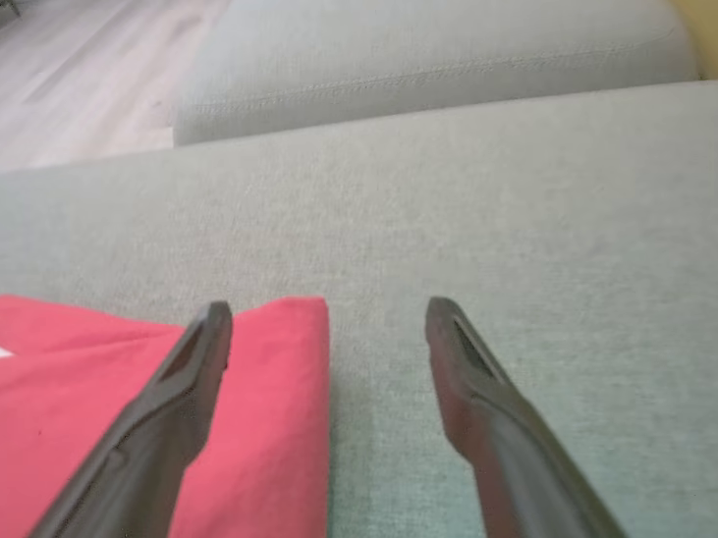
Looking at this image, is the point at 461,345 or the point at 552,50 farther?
the point at 552,50

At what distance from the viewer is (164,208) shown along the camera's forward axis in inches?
11.81

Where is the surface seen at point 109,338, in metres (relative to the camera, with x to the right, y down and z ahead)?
(-0.107, 0.030, 0.199)

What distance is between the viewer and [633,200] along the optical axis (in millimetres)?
245

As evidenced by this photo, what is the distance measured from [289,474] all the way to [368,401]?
0.051 m

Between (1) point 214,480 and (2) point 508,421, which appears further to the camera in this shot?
(1) point 214,480

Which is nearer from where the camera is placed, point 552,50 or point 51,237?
point 51,237

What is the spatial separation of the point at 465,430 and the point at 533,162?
0.747 feet

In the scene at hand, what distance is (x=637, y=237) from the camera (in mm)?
227

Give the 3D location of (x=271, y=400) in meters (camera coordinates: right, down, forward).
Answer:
(-0.028, 0.042, 0.153)

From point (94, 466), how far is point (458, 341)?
66 mm

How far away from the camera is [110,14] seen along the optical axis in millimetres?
2096

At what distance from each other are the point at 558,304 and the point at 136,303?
0.646ft

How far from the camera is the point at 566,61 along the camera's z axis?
461mm

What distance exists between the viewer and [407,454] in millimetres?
170

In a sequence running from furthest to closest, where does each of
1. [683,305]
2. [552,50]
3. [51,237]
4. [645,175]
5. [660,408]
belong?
[552,50] → [51,237] → [645,175] → [683,305] → [660,408]

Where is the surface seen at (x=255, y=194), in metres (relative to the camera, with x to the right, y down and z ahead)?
(-0.063, -0.045, 0.294)

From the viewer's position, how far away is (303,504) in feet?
0.457

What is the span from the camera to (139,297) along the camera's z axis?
239 millimetres

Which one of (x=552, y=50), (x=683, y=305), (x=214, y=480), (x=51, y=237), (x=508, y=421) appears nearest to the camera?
(x=508, y=421)

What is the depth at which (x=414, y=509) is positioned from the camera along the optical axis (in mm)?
158

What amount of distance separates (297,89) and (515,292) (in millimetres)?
370

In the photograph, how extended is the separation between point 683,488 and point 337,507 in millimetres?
108
